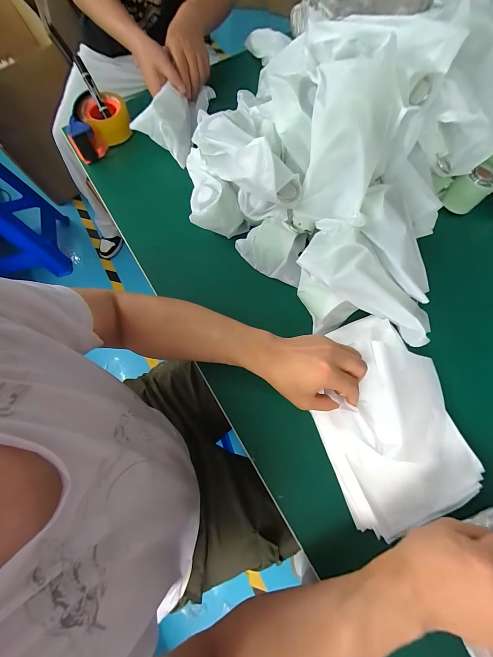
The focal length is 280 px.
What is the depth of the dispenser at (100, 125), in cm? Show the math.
Edges: (69, 142), (126, 103)
Actual size ≈ 13.9 cm
Apparent size = sqrt((126 - 69)^2 + (142 - 103)^2) = 69 px
Depth = focal length * actual size / apparent size = 280 * 13.9 / 69 = 56.4 cm
